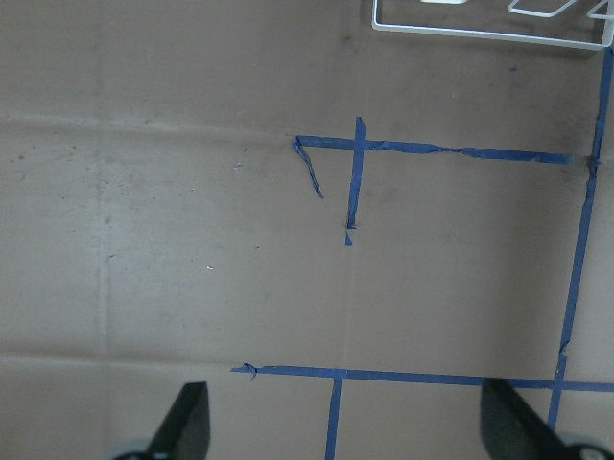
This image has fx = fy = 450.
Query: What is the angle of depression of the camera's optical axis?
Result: 81°
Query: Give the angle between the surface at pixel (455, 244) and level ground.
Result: 0°
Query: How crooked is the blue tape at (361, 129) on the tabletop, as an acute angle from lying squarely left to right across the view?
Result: 85°
